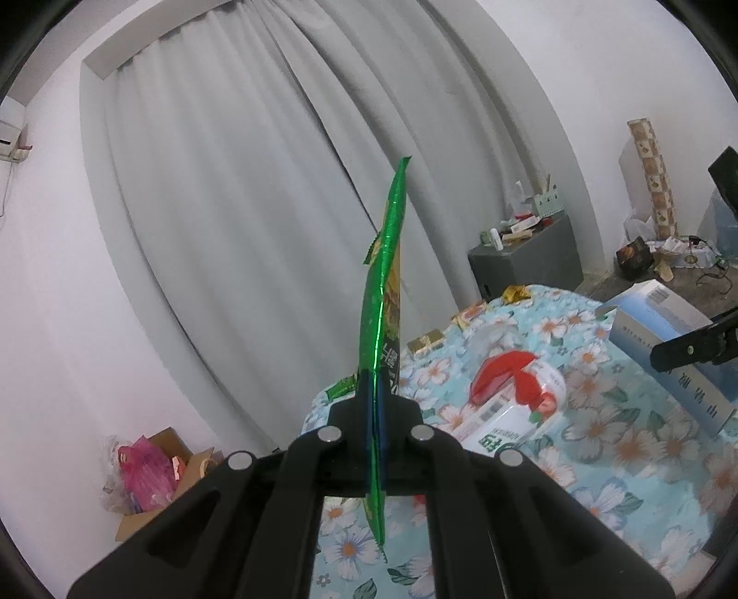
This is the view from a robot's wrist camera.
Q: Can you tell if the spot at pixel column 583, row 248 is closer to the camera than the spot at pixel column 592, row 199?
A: No.
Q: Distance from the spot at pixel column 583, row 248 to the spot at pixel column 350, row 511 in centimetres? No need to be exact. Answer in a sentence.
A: Measured in 3D, the distance from the spot at pixel column 350, row 511 to the spot at pixel column 583, row 248 is 168 centimetres.
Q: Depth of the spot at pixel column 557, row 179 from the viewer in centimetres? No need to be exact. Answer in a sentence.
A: From the lens, the spot at pixel column 557, row 179 is about 120 centimetres away.
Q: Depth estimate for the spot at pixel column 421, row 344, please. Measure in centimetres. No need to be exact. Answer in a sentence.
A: The spot at pixel column 421, row 344 is at a depth of 55 centimetres.
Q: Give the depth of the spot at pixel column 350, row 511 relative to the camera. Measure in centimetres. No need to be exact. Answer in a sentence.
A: Seen from the camera, the spot at pixel column 350, row 511 lies at a depth of 27 centimetres.
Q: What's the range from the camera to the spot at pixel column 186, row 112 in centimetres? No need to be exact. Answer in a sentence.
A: From the viewpoint of this photo, the spot at pixel column 186, row 112 is 82 centimetres away.
